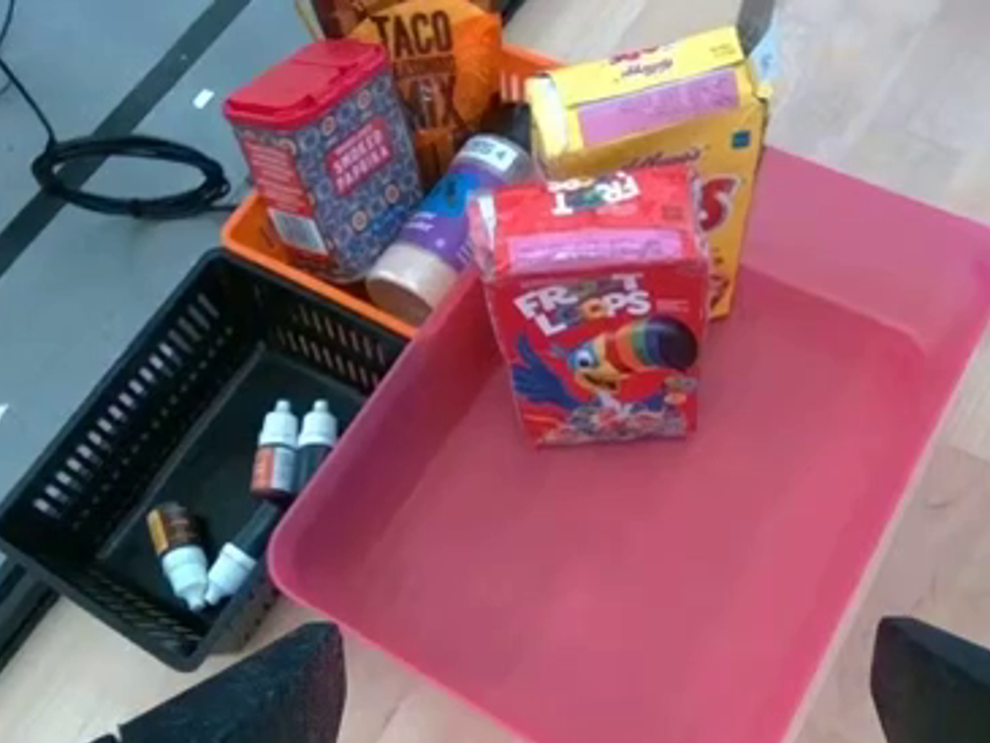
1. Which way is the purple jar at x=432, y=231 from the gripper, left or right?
left
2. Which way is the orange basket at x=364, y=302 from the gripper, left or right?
left
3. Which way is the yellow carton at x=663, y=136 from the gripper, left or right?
right
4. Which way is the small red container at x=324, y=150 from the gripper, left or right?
left
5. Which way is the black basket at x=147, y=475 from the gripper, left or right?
left
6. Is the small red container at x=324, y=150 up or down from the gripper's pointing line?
up
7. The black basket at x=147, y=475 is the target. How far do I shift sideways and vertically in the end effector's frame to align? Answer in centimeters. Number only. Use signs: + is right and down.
[-17.9, 7.0]
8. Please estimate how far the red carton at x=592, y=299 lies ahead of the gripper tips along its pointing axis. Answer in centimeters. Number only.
19.3
